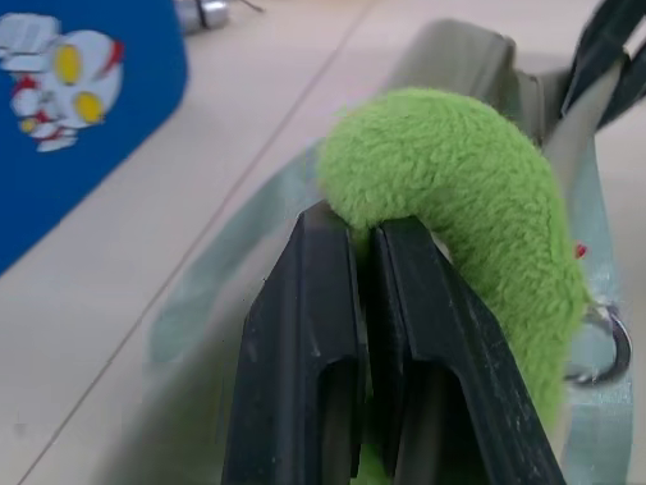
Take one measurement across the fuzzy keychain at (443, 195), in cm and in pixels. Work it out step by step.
Actual size ≈ 5.2 cm
Endpoints: (354, 110), (581, 326)
Apparent size = √((581 − 354)² + (326 − 110)²) = 313 px
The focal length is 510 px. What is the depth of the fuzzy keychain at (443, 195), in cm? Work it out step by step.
Distance = focal length × actual size / apparent size = 510 × 5.2 / 313 = 8.5 cm
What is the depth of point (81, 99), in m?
0.345
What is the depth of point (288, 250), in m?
0.077
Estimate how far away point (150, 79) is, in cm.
40.1
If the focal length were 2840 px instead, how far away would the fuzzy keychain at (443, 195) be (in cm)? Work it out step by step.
Distance = focal length × actual size / apparent size = 2840 × 5.2 / 313 = 47.2 cm
